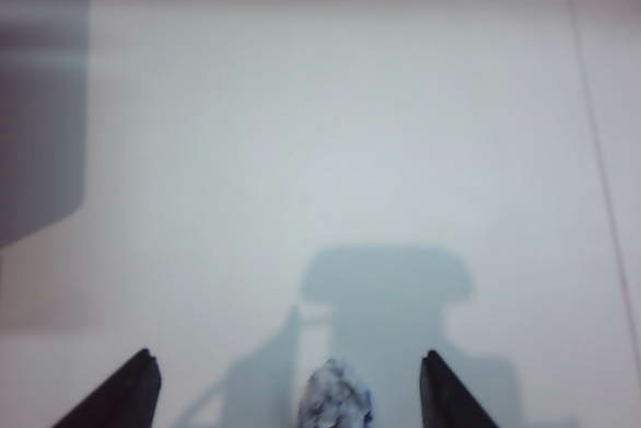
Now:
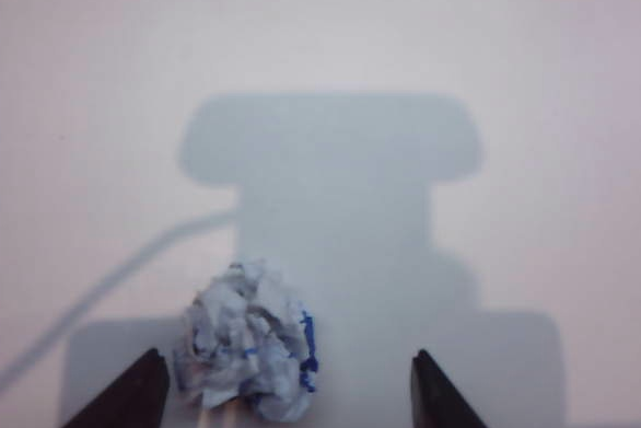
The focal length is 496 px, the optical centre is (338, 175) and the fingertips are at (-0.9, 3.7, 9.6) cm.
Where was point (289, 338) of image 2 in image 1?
[359, 401]
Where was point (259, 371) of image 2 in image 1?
[344, 415]
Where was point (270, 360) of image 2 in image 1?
[349, 411]
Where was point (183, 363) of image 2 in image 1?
[305, 412]
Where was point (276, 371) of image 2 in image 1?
[352, 417]
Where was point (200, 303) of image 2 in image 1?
[314, 378]
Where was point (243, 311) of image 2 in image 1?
[337, 383]
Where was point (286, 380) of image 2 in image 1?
[356, 422]
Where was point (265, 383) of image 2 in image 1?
[346, 423]
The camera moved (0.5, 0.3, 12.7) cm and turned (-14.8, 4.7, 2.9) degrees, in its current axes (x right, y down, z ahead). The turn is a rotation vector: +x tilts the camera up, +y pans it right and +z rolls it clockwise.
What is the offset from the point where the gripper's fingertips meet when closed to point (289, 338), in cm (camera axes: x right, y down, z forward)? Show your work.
Same point in image 1: (359, 401)
Lens distortion: small
With the camera's turn undone = (359, 401) rotated by (14.8, -4.7, -2.9) degrees = (325, 259)
Parallax in y = 259 - 338 = -79 px
Pixels from centre = 259 - 175 = 84 px
Depth = (focal length · move down - pixels from centre · move ahead) / parallax = (496 · 0.3 - 84 · 12.7) / (-79) = (148.8 - 1066.8) / (-79) = -918 / (-79) = 11.6 cm
Right of the camera = (x - centre x) · depth / focal length = (289 - 338) · 11.6 / 496 = -1.1 cm
Down from the camera = (y - centre y) · depth / focal length = (338 - 175) · 11.6 / 496 = 3.8 cm
Offset = (right, down, depth) - fingertips = (-1.1, 3.8, 11.6) - (-0.9, 3.7, 9.6) = (-0.2, 0.1, 2.0) cm
Between the fingers? no
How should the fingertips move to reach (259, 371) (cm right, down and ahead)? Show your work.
Same point in image 1: (344, 415)
Lens distortion: small
With the camera's turn undone = (344, 415) rotated by (14.8, -4.7, -2.9) degrees = (312, 272)
Parallax in y = 272 - 371 = -99 px
Pixels from centre = 272 - 175 = 97 px
Depth = (focal length · move down - pixels from centre · move ahead) / parallax = (496 · 0.3 - 97 · 12.7) / (-99) = (148.8 - 1231.9) / (-99) = -1083.1 / (-99) = 10.9 cm
Right of the camera = (x - centre x) · depth / focal length = (259 - 338) · 10.9 / 496 = -1.7 cm
Down from the camera = (y - centre y) · depth / focal length = (371 - 175) · 10.9 / 496 = 4.3 cm
Offset = (right, down, depth) - fingertips = (-1.7, 4.3, 10.9) - (-0.9, 3.7, 9.6) = (-0.8, 0.6, 1.3) cm
Between the fingers? maybe
